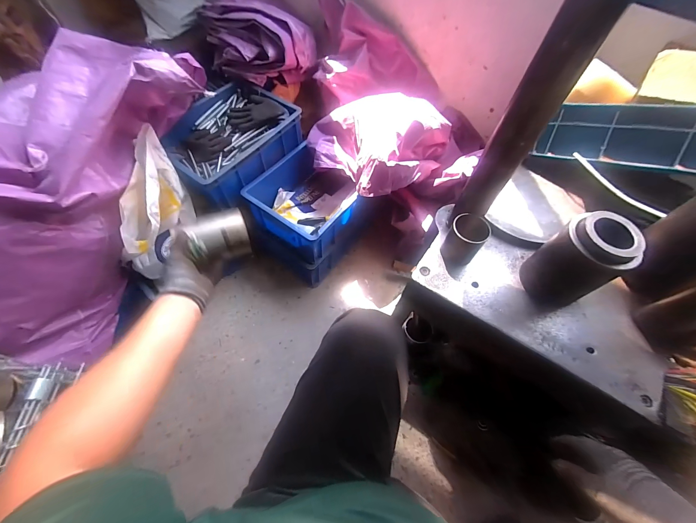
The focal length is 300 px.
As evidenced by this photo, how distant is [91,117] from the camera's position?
1.786 ft

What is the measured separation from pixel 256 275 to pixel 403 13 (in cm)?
100.1

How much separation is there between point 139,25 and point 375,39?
96.8 cm

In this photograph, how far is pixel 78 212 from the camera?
0.587 m

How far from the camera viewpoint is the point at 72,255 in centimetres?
61.9

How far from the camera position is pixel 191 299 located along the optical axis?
1.567 feet

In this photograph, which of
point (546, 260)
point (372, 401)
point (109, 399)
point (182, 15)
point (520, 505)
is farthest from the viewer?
point (182, 15)

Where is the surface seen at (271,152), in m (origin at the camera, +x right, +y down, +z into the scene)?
(-0.239, -0.340, 0.928)

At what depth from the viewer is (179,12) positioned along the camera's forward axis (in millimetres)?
1025

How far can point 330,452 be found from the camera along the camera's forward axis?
17.48 inches

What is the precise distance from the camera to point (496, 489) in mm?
792

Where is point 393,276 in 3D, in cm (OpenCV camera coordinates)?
(16.8, 5.5, 108.4)

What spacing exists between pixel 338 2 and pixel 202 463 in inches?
55.79

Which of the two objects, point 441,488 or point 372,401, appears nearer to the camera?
point 372,401

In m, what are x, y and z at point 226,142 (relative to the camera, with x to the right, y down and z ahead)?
(-0.384, -0.377, 0.937)

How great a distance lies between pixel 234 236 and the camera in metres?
0.583

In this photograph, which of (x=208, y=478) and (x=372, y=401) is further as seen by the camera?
(x=208, y=478)

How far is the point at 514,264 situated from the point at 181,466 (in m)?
0.960

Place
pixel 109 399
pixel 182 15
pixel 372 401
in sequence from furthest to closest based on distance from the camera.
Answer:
pixel 182 15 > pixel 372 401 > pixel 109 399

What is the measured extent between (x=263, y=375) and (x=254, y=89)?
937 millimetres

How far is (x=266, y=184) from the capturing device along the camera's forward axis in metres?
0.973

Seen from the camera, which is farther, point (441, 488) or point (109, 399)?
point (441, 488)

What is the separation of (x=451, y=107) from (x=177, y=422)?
132.4 cm
